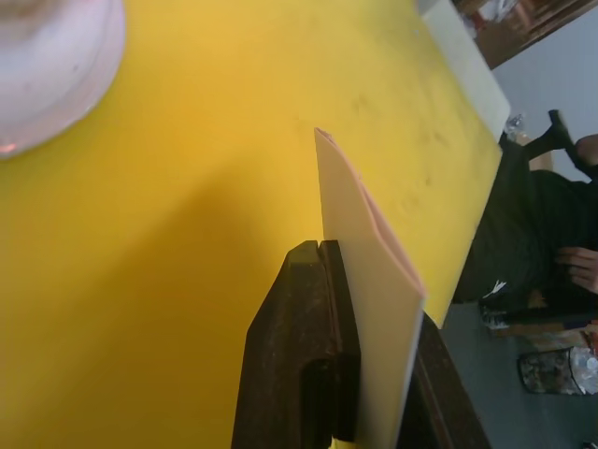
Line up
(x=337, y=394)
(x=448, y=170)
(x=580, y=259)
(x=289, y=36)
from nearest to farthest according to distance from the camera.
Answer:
1. (x=337, y=394)
2. (x=289, y=36)
3. (x=448, y=170)
4. (x=580, y=259)

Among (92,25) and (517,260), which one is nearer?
(92,25)

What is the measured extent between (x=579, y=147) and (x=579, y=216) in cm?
23.6

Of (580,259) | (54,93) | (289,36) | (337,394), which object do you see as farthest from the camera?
(580,259)

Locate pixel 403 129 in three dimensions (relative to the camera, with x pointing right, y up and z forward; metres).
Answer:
(0.075, 0.065, 0.264)

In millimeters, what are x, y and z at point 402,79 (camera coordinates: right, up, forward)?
(82, 112, 294)

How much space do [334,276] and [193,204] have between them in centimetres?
7.5

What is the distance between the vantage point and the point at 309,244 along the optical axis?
8.6 cm

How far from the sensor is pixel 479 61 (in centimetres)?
51.9

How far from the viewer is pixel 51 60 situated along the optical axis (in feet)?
0.324

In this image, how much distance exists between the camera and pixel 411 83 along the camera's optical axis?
0.302 metres

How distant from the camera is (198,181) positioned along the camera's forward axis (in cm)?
13.6

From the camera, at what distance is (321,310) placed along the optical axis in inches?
2.58

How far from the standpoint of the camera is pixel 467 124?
35.7cm

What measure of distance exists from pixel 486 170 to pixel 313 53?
219 mm

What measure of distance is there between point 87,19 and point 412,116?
23.0 cm

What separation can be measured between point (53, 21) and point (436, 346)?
117 mm

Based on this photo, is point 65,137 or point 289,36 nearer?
point 65,137

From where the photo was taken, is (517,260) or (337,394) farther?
(517,260)

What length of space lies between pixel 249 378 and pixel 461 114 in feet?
1.188

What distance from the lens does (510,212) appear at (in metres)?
0.905

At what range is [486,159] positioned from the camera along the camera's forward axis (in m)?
0.360

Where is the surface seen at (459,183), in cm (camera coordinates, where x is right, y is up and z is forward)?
(13.0, 2.9, 29.8)
